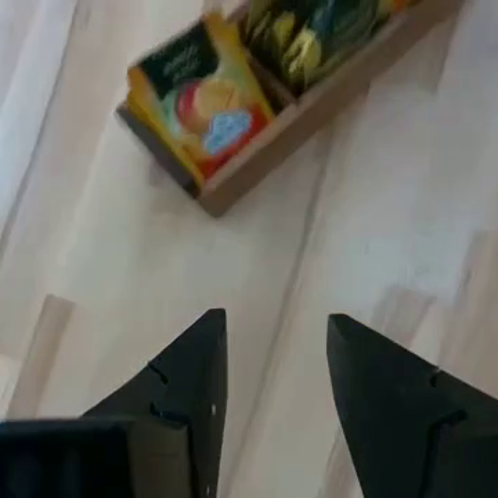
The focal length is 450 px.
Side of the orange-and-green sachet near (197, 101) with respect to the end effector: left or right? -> Left
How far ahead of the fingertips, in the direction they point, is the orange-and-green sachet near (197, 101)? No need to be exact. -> Roughly 7 in
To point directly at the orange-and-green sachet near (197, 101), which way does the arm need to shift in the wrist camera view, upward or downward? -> Up
